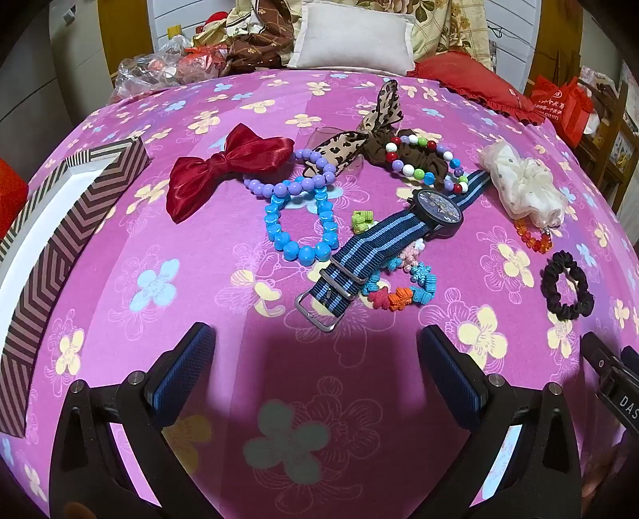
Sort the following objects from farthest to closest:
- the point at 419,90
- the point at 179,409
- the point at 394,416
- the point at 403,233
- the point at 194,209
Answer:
1. the point at 419,90
2. the point at 194,209
3. the point at 403,233
4. the point at 394,416
5. the point at 179,409

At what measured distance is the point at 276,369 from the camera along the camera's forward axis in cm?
10.7

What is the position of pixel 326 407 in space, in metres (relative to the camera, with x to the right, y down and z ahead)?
(0.005, 0.066, 0.096)

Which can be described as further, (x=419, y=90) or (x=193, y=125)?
(x=419, y=90)

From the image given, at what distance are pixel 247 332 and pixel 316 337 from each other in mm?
35

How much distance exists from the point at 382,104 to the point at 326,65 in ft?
1.994

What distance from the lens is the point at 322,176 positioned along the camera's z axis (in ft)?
0.543

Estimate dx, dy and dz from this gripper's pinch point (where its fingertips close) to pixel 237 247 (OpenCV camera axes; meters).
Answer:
(-0.048, -0.043, 0.017)

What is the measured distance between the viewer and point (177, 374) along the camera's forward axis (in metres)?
0.075

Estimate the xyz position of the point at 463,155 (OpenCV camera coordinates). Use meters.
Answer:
(0.170, -0.122, 0.228)

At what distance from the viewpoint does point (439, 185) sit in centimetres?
17.3

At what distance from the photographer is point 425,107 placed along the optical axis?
0.319 meters

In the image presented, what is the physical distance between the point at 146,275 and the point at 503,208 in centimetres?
29.5

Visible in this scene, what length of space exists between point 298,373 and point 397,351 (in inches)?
1.95

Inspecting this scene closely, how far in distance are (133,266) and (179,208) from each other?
5.5 centimetres

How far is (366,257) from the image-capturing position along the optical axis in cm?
11.9

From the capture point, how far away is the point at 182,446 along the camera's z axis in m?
0.080

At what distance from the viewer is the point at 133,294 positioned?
0.415ft

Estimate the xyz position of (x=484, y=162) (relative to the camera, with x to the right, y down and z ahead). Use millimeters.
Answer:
(160, -93, 180)

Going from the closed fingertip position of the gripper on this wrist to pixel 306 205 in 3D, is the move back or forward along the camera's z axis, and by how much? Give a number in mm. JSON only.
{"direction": "forward", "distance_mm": 39}

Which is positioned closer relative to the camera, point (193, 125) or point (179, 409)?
point (179, 409)

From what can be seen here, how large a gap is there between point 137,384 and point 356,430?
9.1 cm

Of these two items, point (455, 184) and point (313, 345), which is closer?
point (313, 345)

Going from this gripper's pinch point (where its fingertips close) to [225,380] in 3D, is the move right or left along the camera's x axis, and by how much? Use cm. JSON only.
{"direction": "left", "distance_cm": 4.3}

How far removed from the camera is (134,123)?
33.6 centimetres

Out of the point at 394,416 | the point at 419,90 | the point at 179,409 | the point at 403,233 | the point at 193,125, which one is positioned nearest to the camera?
the point at 179,409

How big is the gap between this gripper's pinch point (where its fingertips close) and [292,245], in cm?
4.6
